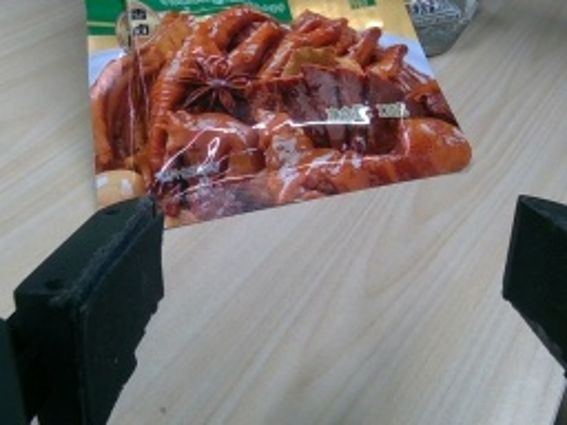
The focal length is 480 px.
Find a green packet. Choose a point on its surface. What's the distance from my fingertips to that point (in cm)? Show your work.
Where the fingertips would meet: at (333, 227), depth ≈ 11.4 cm
Green packet: at (271, 105), depth ≈ 20.8 cm
Ahead = object depth - fingertip depth = 20.8 - 11.4 = 9.4 cm
Right of the fingertips ≈ -1.9 cm
Down from the fingertips ≈ -4.6 cm
Distance = √(ahead² + right² + down²) = √(9.4² + (-1.9)² + (-4.6)²) = 10.6 cm
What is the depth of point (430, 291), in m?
0.177
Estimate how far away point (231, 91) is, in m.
0.206
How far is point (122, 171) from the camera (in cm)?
19.4
